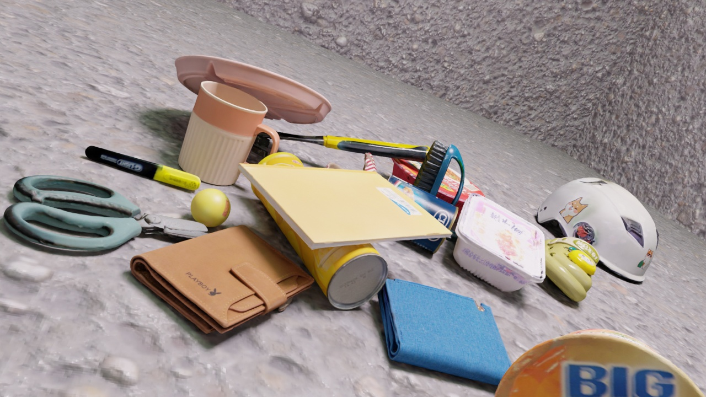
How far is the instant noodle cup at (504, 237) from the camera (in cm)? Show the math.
Edges: (457, 224), (545, 274)
True span parallel to the image plane ≈ 15.5 cm
Apparent span = √((545 − 457)² + (274 − 224)²) = 101 px
Focal length ≈ 510 px
Distance = focal length × true span / apparent span = 510 × 15.5 / 101 = 78.3 cm
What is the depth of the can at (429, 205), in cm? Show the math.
Edges: (388, 180), (457, 214)
True span parallel to the image plane ≈ 11.1 cm
Apparent span = √((457 − 388)² + (214 − 180)²) = 77 px
Distance = focal length × true span / apparent span = 510 × 11.1 / 77 = 73.5 cm
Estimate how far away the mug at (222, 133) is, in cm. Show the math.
Edges: (246, 92), (216, 185)
True span parallel to the image plane ≈ 12.3 cm
Apparent span = √((246 − 216)² + (185 − 92)²) = 98 px
Distance = focal length × true span / apparent span = 510 × 12.3 / 98 = 64.0 cm
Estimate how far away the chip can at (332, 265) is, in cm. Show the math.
Edges: (264, 157), (370, 299)
True span parallel to the image plane ≈ 19.8 cm
Apparent span = √((370 − 264)² + (299 − 157)²) = 177 px
Distance = focal length × true span / apparent span = 510 × 19.8 / 177 = 57.1 cm
